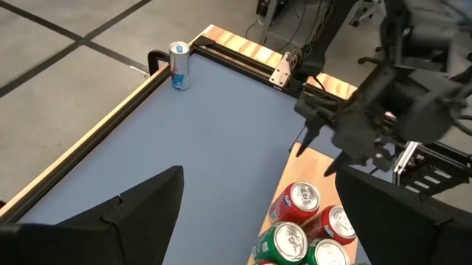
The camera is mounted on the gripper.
In a Cartesian frame with y pointing up over the image, would subtracting the y of the red can near <293, 208> from the y of the green can near <327, 253> give a positive or negative number?
(a) positive (b) negative
=> b
Of the two sideways gaps around the green can near <327, 253>, is the gap to the left border the larger one?
(a) no (b) yes
=> b
Is 'go right' good advice for getting the gripper to the red can near <293, 208>, judging by the camera view?
(a) no (b) yes
=> b
